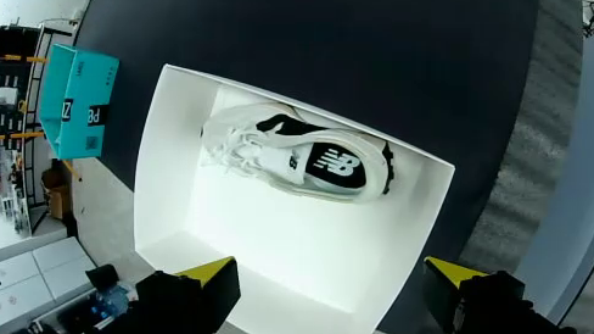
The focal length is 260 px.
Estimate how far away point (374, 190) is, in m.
0.276
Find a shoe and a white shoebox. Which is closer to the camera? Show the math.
Shoe: at (262, 140), depth ≈ 31.5 cm
White shoebox: at (324, 265), depth ≈ 40.0 cm
Comparison: 31.5 < 40.0
Closer to the camera: shoe
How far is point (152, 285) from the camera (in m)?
0.063
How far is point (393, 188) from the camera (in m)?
0.367
